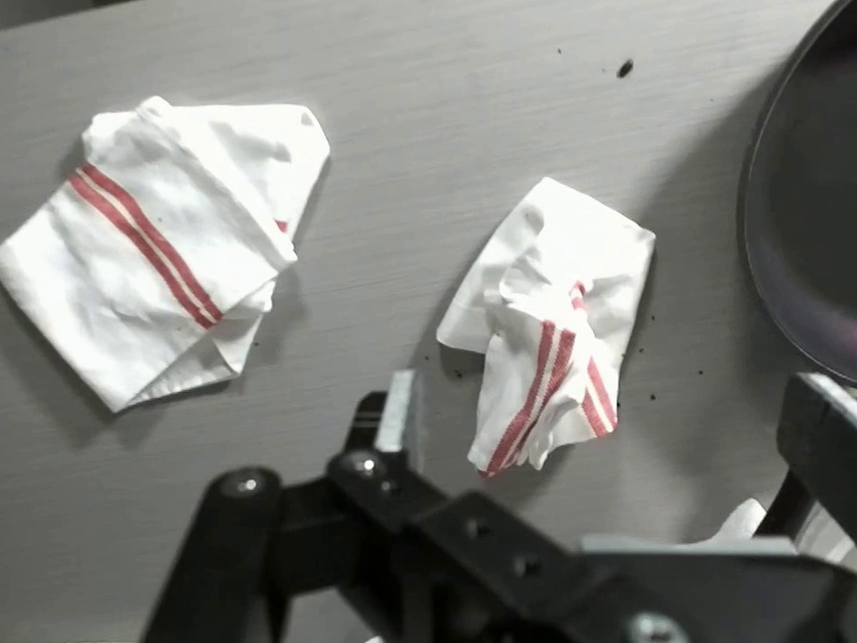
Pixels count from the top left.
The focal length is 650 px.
Estimate the white towel near (140, 266)'s real width, not how big it looks in the image. In m, please.
Around 0.155 metres
the depth at the white towel near (140, 266), in m?
Around 0.465 metres
